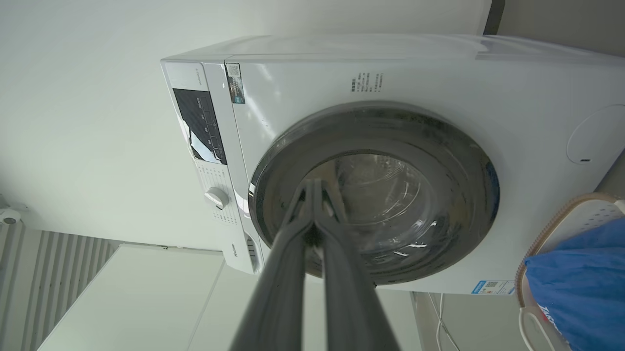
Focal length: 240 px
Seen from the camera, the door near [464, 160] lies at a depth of 38.8 centimetres.
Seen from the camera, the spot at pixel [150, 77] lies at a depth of 100.1 centimetres.
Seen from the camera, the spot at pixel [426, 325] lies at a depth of 127.3 centimetres.
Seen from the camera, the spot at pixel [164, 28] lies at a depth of 89.0 centimetres.
